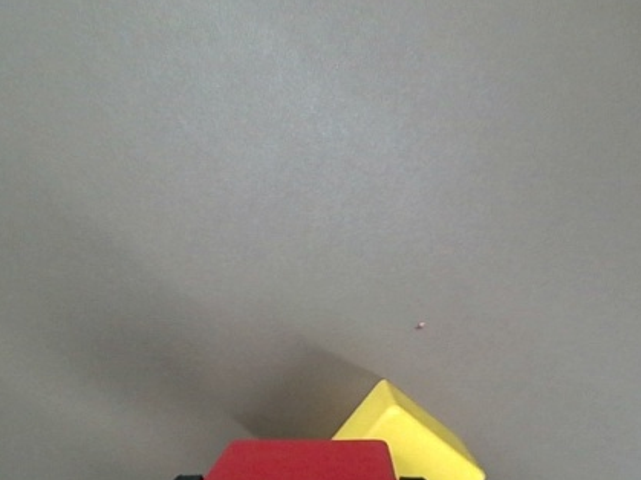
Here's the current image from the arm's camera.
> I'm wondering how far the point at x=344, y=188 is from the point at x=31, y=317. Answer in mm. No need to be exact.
approximately 159 mm
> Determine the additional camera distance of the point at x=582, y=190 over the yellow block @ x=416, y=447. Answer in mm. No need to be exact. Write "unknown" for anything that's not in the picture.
approximately 50 mm
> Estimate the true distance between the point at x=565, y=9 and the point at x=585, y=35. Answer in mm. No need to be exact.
approximately 15 mm
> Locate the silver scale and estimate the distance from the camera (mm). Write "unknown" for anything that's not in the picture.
unknown
